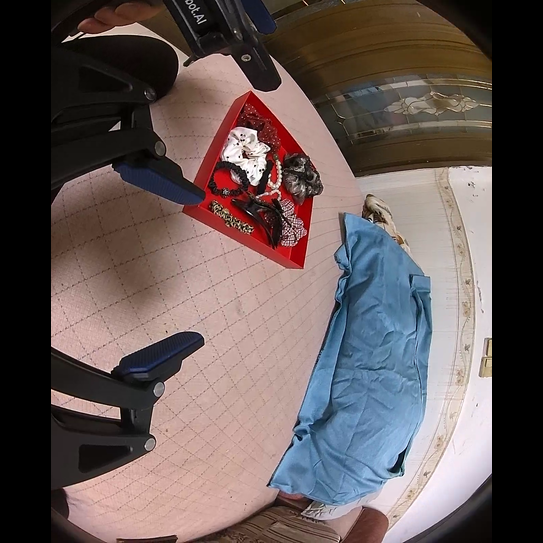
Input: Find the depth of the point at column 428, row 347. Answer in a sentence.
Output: I'd say 23.5 inches.
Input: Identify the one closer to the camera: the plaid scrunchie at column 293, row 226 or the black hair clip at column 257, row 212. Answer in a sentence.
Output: The black hair clip is closer to the camera.
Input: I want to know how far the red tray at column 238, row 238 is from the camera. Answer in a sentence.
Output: Its depth is about 10.9 inches.
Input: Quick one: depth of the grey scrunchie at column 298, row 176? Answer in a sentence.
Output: It's 13.9 inches away.
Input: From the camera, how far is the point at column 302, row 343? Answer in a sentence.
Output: It's 17.4 inches away.
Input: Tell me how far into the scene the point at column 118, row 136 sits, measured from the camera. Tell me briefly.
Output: Approximately 1.9 inches.
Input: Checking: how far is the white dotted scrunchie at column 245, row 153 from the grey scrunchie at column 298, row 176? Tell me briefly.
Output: Somewhere around 4.9 inches.
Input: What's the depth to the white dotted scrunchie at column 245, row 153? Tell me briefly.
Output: Roughly 10.7 inches from the viewpoint.
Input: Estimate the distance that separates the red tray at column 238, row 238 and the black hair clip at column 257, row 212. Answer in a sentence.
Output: They're about 1.7 inches apart.
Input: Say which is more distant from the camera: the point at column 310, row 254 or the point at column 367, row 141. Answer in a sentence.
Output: I'd go with the point at column 367, row 141.
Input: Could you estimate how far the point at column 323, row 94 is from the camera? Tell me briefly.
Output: Around 28.2 inches.
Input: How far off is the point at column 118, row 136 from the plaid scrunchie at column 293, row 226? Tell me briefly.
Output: Estimated: 12.4 inches.
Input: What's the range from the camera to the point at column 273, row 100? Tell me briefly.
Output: 14.1 inches.
